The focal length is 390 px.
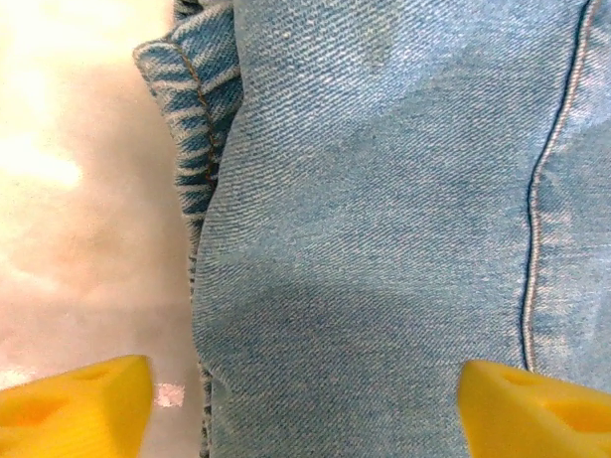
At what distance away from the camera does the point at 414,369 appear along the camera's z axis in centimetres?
12.2

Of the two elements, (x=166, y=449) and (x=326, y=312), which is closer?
(x=326, y=312)

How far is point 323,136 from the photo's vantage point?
0.103m

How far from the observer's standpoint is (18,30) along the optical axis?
0.370 feet

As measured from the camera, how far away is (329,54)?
3.77 inches

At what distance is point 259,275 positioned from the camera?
107 millimetres

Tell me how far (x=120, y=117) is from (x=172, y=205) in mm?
32

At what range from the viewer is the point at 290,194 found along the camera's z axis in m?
0.105

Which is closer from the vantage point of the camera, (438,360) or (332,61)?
(332,61)

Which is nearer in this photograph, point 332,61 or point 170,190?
point 332,61

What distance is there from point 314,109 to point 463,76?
5.2 cm

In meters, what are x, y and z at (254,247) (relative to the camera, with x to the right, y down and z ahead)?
(-0.014, 0.005, 0.106)

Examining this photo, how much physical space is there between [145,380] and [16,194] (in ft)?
0.239

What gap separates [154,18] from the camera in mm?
126

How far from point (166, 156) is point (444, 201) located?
0.304 ft

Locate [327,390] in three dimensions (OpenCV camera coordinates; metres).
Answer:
(0.006, 0.047, 0.113)

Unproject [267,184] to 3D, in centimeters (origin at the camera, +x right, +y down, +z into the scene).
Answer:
(-1.0, -1.2, 10.3)

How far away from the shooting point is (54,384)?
0.242ft

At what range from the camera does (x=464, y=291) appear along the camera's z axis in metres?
0.130

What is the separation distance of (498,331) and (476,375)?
0.185 feet

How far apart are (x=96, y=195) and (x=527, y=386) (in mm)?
128
